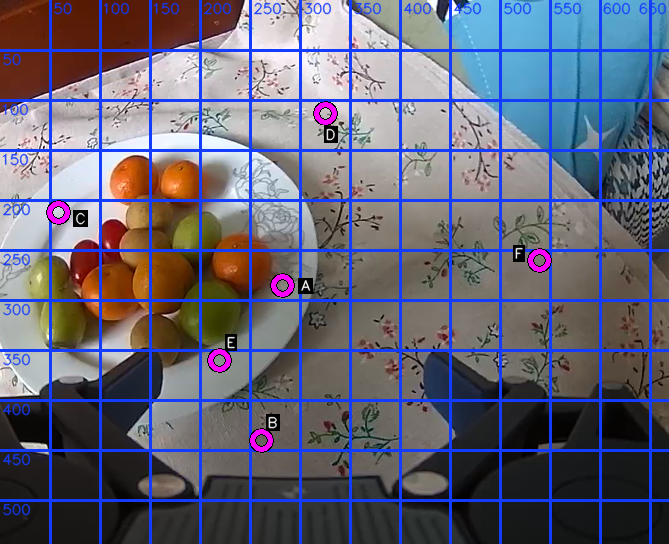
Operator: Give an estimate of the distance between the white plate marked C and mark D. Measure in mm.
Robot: 209 mm
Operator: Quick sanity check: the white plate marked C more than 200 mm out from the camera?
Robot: yes
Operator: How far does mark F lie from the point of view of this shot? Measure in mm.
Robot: 228 mm
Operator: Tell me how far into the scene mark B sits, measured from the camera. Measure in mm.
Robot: 202 mm
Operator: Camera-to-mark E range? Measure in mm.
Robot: 212 mm
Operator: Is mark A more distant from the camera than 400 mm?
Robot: no
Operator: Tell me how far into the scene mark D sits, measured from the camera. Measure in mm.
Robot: 328 mm
